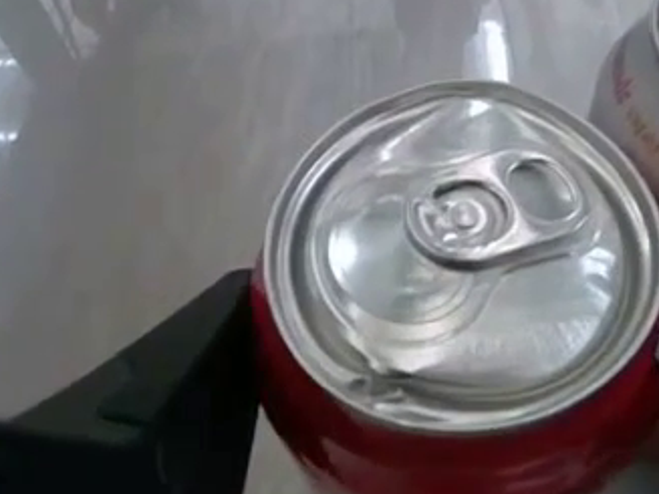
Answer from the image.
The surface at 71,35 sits 34 centimetres from the camera.
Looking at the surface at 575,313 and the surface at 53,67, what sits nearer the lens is the surface at 575,313.
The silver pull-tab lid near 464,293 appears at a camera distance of 8 centimetres.
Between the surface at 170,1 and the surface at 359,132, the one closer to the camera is the surface at 359,132.
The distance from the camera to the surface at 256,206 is 26 centimetres.
